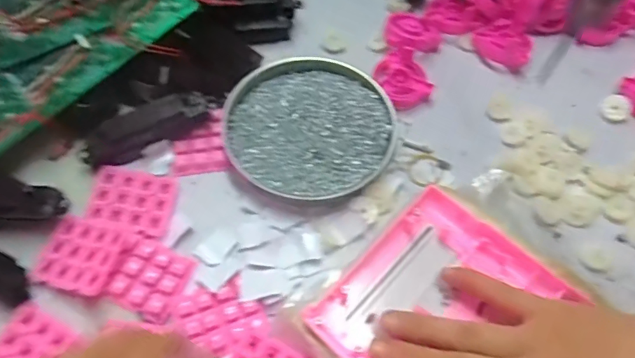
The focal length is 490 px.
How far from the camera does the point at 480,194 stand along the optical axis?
15.07 inches

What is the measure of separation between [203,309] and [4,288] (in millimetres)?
129

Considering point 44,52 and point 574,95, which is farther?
point 574,95

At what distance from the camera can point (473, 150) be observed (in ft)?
1.371

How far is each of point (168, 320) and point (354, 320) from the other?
124 millimetres

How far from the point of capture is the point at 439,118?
1.410ft

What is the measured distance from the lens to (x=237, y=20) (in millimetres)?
448

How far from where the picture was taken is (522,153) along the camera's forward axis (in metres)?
0.411

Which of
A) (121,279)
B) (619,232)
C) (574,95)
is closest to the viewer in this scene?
(121,279)

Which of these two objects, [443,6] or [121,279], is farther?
[443,6]

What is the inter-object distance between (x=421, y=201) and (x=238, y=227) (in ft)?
0.449

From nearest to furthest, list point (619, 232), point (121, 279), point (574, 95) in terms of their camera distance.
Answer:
point (121, 279), point (619, 232), point (574, 95)

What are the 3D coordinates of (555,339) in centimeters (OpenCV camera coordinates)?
(13.2, 8.9, 27.4)

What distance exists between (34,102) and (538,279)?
1.251 feet

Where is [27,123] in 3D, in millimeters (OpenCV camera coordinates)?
(-211, -40, 360)

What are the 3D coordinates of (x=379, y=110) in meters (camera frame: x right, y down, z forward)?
(0.051, -0.056, 0.408)

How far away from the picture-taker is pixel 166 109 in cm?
38.1

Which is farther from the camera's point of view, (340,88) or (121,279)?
(340,88)

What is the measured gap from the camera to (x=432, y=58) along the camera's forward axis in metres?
0.465

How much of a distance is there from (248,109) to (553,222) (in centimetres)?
25.9

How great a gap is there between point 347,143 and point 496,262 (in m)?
0.147

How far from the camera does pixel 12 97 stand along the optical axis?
0.372 metres

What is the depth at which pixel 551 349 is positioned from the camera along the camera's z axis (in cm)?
27.1
